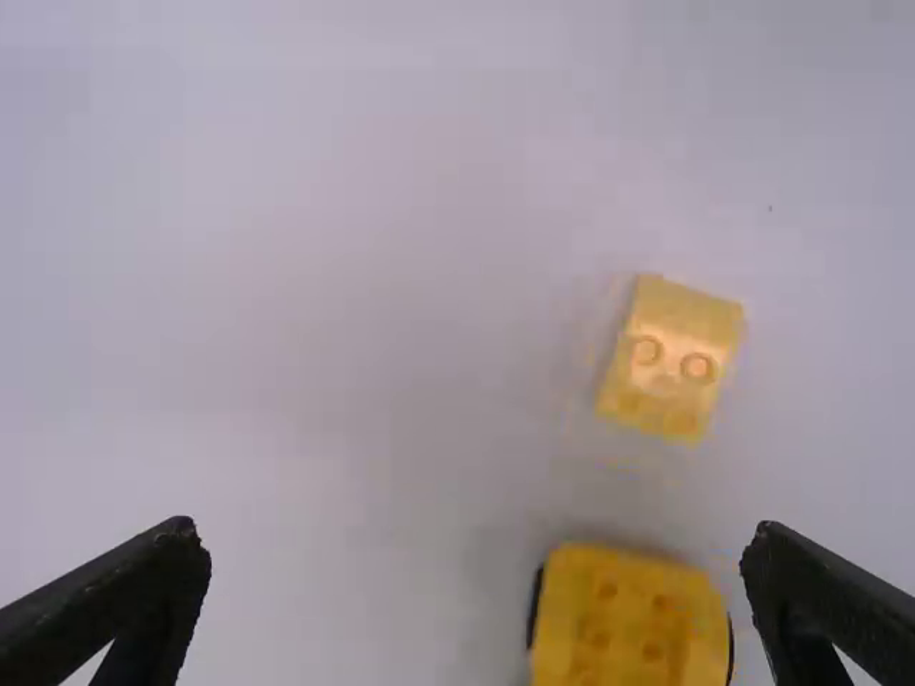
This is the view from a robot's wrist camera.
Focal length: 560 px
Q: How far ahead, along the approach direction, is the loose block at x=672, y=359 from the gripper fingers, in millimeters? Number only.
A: 64
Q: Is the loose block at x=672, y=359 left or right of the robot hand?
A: right
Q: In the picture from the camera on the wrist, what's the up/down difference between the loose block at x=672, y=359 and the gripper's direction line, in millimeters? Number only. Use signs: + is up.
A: 4
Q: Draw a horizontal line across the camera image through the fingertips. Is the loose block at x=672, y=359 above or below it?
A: above
